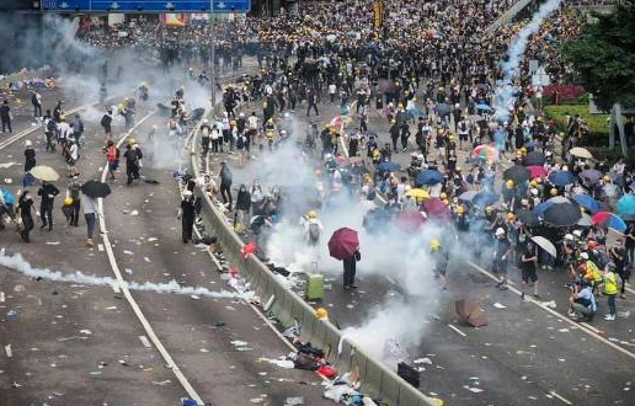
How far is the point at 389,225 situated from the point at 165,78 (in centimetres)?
3721

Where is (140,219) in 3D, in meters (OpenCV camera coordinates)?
(-5.27, 0.50, 39.68)

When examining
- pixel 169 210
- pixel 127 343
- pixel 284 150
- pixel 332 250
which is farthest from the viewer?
pixel 284 150

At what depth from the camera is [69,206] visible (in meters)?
37.6

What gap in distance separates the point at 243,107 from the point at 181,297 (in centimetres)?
3187

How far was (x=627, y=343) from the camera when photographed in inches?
1137

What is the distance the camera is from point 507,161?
2001 inches

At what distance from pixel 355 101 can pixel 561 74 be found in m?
10.5

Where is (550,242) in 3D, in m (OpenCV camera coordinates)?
(5.94, 1.02, 33.90)

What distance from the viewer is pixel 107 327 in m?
28.3

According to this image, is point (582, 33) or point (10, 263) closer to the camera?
point (10, 263)

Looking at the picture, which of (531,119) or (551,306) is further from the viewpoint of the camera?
(531,119)

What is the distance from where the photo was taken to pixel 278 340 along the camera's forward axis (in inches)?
1119

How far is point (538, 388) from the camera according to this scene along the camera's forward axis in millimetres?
25709

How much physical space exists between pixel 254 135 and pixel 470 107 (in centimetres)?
1182

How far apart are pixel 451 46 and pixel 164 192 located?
35759mm

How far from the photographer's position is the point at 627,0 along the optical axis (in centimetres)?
7349

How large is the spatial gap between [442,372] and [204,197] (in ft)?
49.6

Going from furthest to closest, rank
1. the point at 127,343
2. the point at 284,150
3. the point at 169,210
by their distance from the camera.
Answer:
the point at 284,150, the point at 169,210, the point at 127,343

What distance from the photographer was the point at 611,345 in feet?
94.4

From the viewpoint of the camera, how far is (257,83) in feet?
210

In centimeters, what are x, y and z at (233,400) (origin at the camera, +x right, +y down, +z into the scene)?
(-152, 356, 2394)
